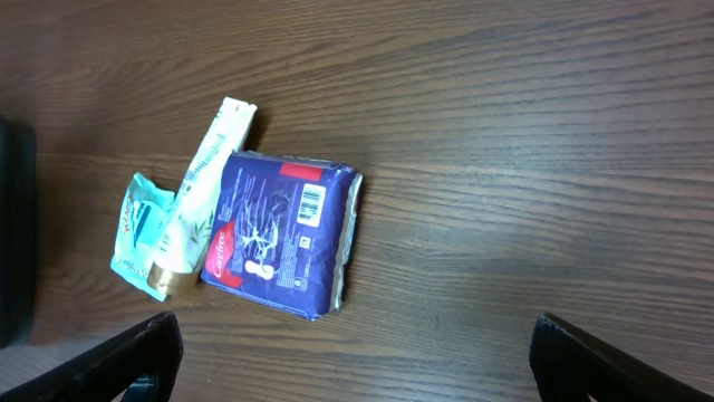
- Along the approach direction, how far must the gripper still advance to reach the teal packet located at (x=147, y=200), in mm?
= 292
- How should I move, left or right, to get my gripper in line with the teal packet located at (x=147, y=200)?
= left
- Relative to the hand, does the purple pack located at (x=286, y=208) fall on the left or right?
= left
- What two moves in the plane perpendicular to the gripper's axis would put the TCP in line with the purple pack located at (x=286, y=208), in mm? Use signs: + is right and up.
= [-57, -60]
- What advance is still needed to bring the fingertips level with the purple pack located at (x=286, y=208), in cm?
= 19.7
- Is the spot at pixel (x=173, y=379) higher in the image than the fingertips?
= no
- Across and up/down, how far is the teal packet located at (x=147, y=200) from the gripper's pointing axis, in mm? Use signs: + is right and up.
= [-232, -97]
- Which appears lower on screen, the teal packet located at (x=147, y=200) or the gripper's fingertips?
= the gripper's fingertips
